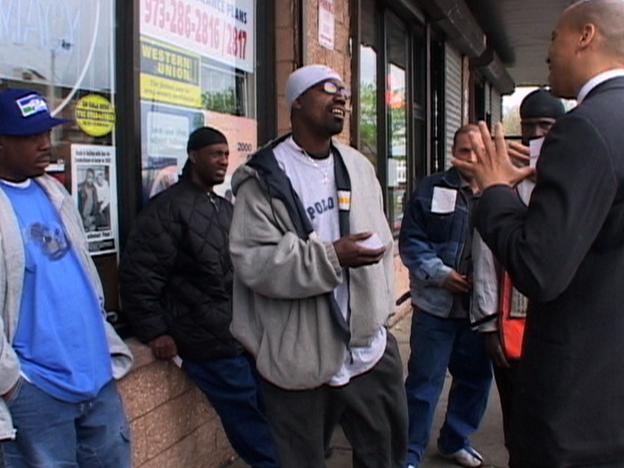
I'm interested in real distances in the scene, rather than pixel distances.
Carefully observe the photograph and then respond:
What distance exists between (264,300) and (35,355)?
786 mm

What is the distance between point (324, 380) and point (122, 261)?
1188 millimetres

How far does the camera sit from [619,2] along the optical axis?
200 cm

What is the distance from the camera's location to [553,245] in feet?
5.96

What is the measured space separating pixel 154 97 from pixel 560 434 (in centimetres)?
272

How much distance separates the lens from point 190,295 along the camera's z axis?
3495 mm

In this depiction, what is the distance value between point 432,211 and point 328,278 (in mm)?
1532

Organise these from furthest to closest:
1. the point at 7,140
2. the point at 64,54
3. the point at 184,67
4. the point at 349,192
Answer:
the point at 184,67 → the point at 64,54 → the point at 349,192 → the point at 7,140

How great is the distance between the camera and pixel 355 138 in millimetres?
6121

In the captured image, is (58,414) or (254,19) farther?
(254,19)

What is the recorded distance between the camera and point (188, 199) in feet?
11.6

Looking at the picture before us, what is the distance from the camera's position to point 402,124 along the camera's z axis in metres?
8.61

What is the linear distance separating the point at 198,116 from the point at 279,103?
0.79 meters

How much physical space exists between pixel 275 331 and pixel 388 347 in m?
0.51

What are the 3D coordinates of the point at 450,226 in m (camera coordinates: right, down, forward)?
(0.72, -0.04, 4.01)

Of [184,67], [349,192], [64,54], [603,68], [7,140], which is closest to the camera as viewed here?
[603,68]

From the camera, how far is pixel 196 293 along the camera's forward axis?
11.5 feet

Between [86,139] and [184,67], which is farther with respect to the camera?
[184,67]

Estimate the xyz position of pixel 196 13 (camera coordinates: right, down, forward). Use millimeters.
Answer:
(-638, -1215, 4300)

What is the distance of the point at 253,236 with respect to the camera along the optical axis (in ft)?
8.99

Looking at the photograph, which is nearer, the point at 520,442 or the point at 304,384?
the point at 520,442

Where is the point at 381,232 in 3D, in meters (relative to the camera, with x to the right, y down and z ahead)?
(0.27, -0.01, 3.03)

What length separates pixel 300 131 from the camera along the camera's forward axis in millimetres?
2913
